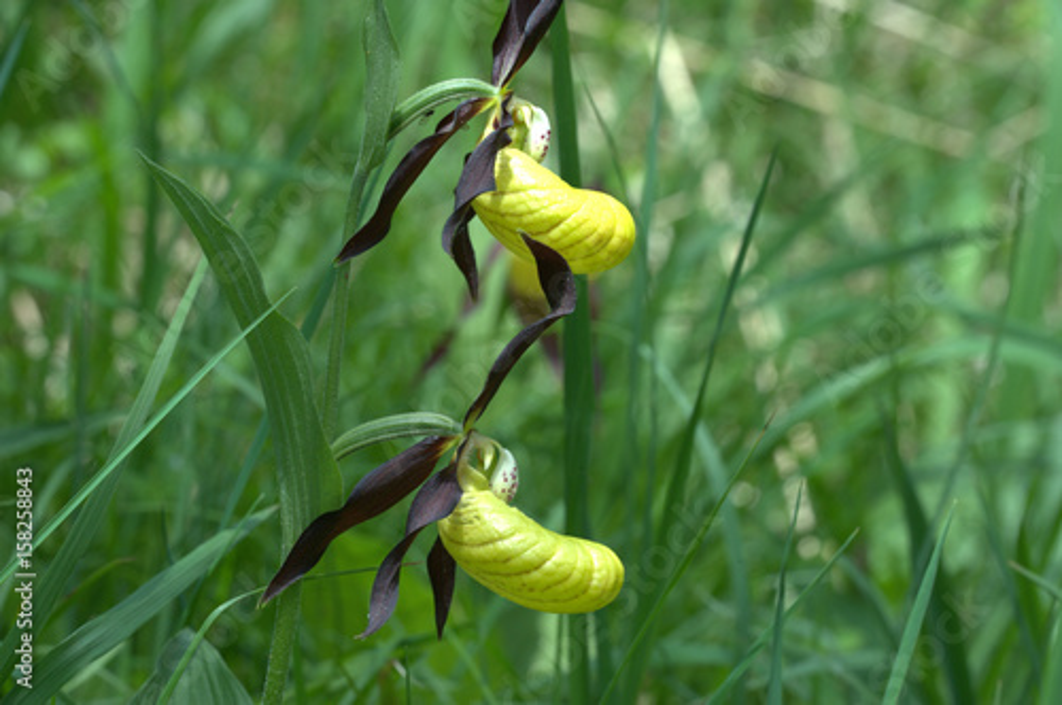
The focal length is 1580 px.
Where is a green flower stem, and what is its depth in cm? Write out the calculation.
Pixel: (436, 100)
Edges: (391, 117), (489, 83)
Size in pixels = sqrt((489 - 391)**2 + (117 - 83)**2) = 104 px
Real size ~ 1.9 cm
Distance = focal length * real size / size in pixels = 1580 * 1.9 / 104 = 28.9 cm
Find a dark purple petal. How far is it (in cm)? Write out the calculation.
Pixel: (360, 508)
Edges: (260, 602), (451, 436)
Size in pixels = sqrt((451 - 260)**2 + (602 - 436)**2) = 253 px
Real size ~ 4.8 cm
Distance = focal length * real size / size in pixels = 1580 * 4.8 / 253 = 30.0 cm
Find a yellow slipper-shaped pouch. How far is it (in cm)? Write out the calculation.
Pixel: (525, 551)
Edges: (457, 506), (610, 602)
Size in pixels = sqrt((610 - 457)**2 + (602 - 506)**2) = 181 px
Real size ~ 3.4 cm
Distance = focal length * real size / size in pixels = 1580 * 3.4 / 181 = 29.7 cm
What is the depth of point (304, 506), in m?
0.295
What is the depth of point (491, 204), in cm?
30.3
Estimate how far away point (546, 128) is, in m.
0.321
